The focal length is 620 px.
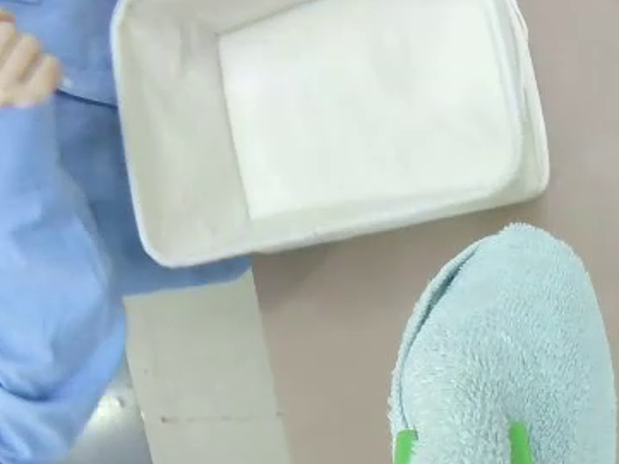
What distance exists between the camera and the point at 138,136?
18.56 inches

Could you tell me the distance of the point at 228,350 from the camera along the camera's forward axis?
5.336 feet

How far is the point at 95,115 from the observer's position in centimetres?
57.3

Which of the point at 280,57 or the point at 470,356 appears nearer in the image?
the point at 470,356

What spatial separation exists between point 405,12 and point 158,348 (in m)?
1.45

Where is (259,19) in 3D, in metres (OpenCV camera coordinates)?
(-0.049, -0.195, 0.550)

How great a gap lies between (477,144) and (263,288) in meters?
0.23

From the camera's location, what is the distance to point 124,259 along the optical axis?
613 millimetres

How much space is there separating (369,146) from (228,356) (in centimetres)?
121.7

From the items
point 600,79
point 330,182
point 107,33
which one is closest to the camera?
point 600,79

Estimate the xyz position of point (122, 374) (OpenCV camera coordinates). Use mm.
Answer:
(-588, 426, 1839)

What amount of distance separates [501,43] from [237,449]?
1521 millimetres

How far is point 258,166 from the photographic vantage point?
1.829ft

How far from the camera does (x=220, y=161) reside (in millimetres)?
549

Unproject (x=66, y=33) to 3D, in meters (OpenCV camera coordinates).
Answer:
(-0.237, -0.192, 0.549)

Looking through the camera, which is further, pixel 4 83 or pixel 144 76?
pixel 144 76

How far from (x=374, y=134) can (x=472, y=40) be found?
0.11m

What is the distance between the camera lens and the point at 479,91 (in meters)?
0.47

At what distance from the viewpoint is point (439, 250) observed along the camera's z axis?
0.49m

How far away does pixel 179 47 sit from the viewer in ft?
1.71

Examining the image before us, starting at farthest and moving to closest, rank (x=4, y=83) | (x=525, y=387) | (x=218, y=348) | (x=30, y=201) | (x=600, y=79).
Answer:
(x=218, y=348) → (x=600, y=79) → (x=30, y=201) → (x=4, y=83) → (x=525, y=387)

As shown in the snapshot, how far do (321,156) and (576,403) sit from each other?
1.286 feet

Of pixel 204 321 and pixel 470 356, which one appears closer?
pixel 470 356
